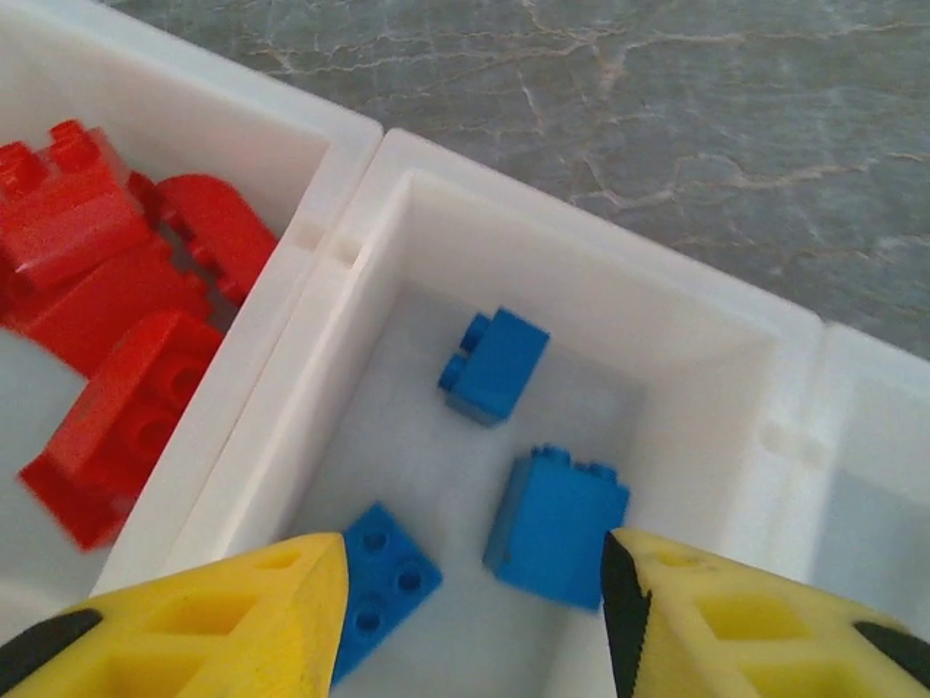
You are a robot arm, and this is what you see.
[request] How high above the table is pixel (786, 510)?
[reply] Approx. 0.080 m.
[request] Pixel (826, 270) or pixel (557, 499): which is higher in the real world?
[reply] Pixel (557, 499).
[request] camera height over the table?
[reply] Approx. 0.207 m.
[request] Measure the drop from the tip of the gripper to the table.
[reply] Approx. 0.109 m.
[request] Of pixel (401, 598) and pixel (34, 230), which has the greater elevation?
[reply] Pixel (34, 230).
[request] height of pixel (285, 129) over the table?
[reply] Approx. 0.077 m.
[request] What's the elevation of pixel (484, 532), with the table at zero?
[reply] Approx. 0.000 m.
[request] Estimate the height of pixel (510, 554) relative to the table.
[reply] Approx. 0.038 m.
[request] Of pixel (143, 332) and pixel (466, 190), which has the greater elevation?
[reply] Pixel (466, 190).
